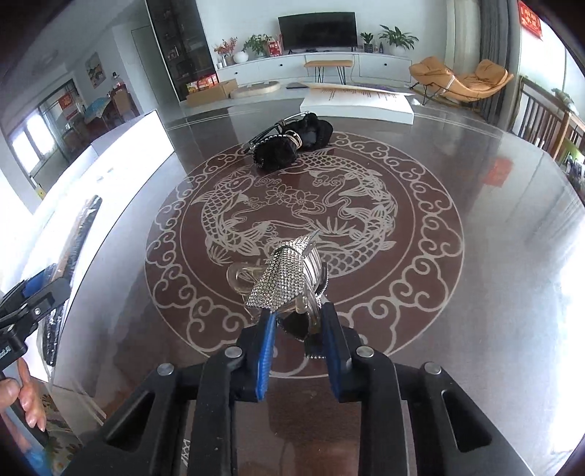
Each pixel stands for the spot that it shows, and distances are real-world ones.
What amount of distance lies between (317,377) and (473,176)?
29.9 centimetres

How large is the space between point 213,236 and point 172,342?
111mm

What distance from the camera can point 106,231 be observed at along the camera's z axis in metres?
0.258

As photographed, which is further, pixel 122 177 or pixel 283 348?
pixel 122 177

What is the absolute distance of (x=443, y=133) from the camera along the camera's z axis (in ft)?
0.935

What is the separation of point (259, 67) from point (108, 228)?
9.238ft

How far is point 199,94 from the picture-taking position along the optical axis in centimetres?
216.2

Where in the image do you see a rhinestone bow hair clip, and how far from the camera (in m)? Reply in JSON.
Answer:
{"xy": [281, 278], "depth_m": 0.123}

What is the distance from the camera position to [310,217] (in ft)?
0.693

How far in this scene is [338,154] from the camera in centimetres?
26.6

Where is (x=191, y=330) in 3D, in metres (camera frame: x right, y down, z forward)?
(-0.087, 0.064, 0.162)

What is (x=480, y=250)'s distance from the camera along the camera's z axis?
162 mm

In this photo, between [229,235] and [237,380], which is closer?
[237,380]

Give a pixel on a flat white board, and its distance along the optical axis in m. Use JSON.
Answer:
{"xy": [358, 103], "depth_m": 0.316}

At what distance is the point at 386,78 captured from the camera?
1.823 meters

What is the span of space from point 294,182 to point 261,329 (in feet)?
0.618

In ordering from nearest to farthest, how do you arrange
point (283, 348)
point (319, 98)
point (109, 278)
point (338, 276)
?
point (283, 348), point (338, 276), point (109, 278), point (319, 98)

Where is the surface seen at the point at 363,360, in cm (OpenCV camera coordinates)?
(2.4, 4.0, 7.4)

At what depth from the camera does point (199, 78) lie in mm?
2117
